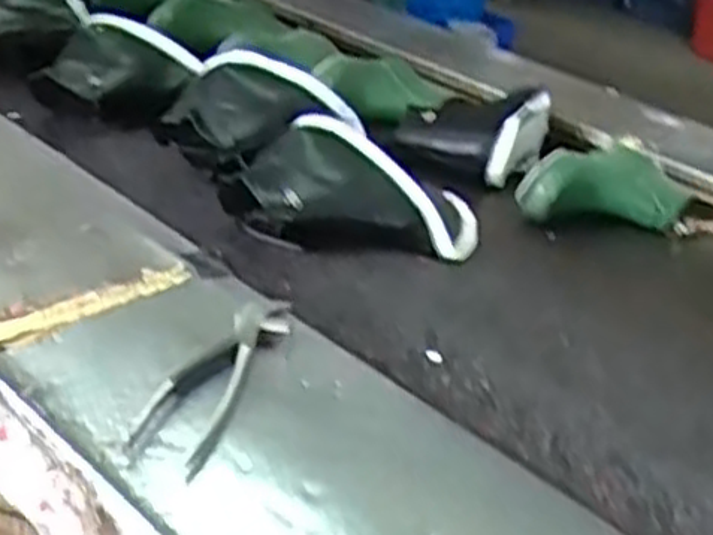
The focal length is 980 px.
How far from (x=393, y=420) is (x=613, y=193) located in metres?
0.506

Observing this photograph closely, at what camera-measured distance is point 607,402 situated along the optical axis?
0.764 m

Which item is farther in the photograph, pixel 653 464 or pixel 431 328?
pixel 431 328

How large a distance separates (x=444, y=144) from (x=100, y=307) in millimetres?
498

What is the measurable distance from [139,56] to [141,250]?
0.360 meters

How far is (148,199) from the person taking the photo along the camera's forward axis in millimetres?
1005

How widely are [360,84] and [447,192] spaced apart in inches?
8.26

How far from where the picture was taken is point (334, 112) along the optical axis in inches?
39.52

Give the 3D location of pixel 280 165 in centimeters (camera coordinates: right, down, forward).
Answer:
(-7.3, -9.9, 94.6)

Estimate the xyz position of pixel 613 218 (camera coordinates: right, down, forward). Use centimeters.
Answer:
(27.5, -5.2, 105.8)

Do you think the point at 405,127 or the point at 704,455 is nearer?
the point at 704,455

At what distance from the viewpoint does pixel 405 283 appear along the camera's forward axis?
0.885m

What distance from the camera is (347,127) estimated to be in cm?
99.3

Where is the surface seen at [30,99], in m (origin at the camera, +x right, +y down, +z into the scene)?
(-0.358, -0.185, 1.075)

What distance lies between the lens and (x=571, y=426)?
0.738 m

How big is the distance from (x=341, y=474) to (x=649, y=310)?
42.3 cm

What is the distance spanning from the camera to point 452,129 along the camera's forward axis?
3.674 ft

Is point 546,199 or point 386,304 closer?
point 386,304

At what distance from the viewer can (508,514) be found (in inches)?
22.80

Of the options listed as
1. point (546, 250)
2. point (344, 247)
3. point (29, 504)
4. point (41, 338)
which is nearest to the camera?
point (29, 504)

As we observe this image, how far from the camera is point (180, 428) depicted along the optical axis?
615 mm

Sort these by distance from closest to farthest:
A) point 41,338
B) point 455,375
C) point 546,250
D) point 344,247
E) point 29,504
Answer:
1. point 29,504
2. point 41,338
3. point 455,375
4. point 344,247
5. point 546,250

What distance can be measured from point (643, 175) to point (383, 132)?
12.25 inches
